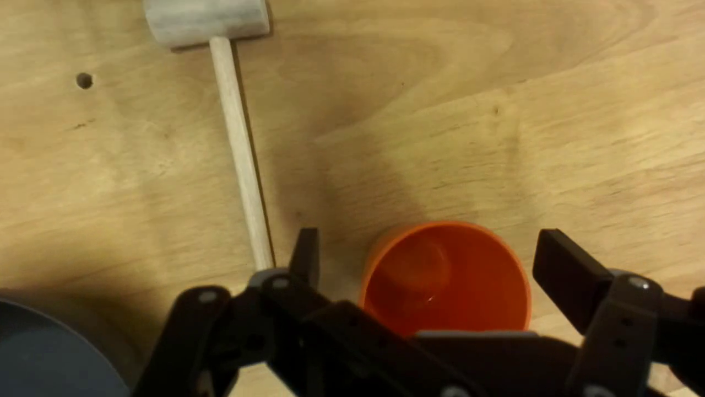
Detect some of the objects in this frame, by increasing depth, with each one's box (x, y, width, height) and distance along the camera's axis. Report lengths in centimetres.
wooden mallet: [144, 0, 130, 271]; 21.8 cm
dark gray bowl: [0, 289, 140, 108]; 24.2 cm
orange cup: [360, 221, 171, 116]; 25.6 cm

